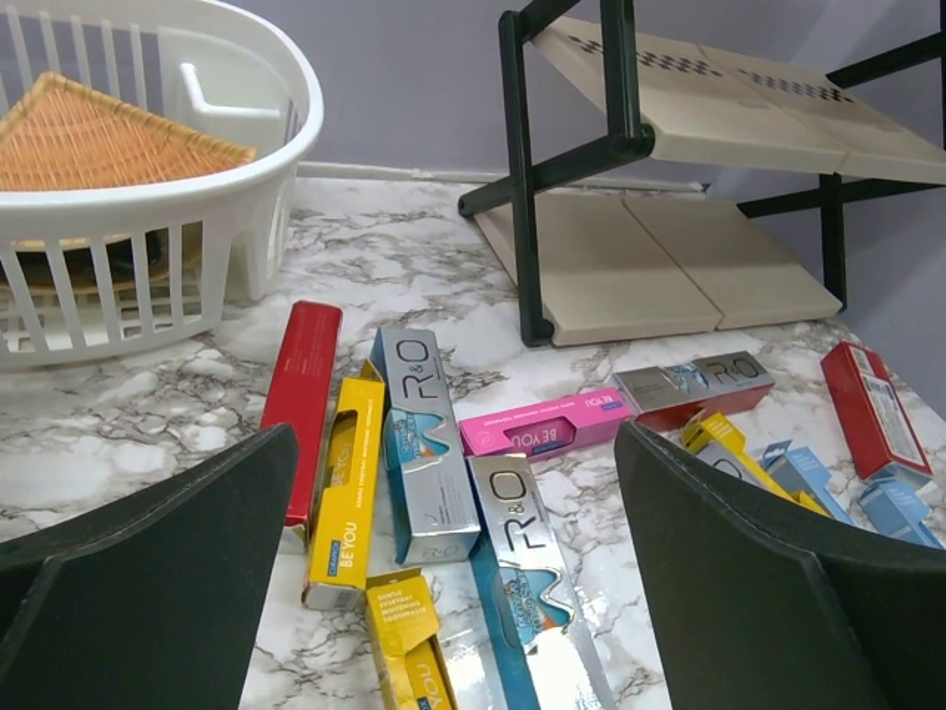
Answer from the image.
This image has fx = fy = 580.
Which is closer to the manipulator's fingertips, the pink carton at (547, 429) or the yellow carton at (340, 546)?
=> The yellow carton
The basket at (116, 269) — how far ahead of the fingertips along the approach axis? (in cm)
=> 20.6 cm
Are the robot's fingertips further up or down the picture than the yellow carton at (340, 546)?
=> Up
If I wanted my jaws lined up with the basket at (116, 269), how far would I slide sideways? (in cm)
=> Left by 23.0 cm
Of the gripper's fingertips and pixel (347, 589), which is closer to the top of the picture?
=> The gripper's fingertips
